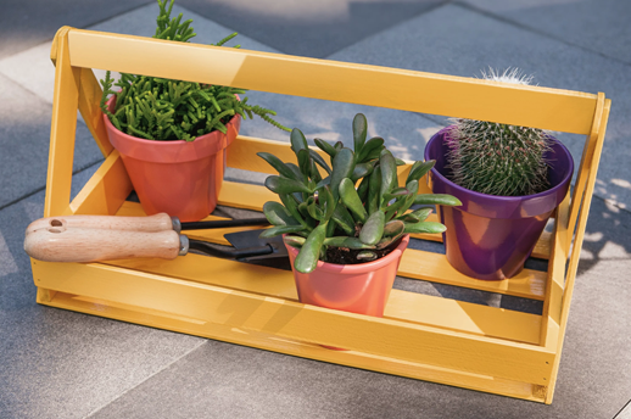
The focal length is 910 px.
Operator: Tell me how far into the scene the yellow wooden planter tray sits, measured from the camera.
Robot: about 829 mm
Operator: Depth reading at the point at (42, 130)?
Robot: about 1099 mm
Operator: Estimate how far from the lens the orange plant pot near (176, 169) is.
Robot: about 855 mm
Operator: In the actual world, the garden trowel near (139, 238) is how far from the yellow wooden planter tray near (271, 290)?
Robot: about 130 mm
Operator: Relative to the camera, is the wooden handle grip near (99, 245) farther off than the point at (22, 188)? Write 1 for yes and 0 for no.
Robot: 0
Operator: What's the 3D distance the purple plastic pot near (495, 217) to the orange plant pot near (176, 169)?
Robot: about 299 mm
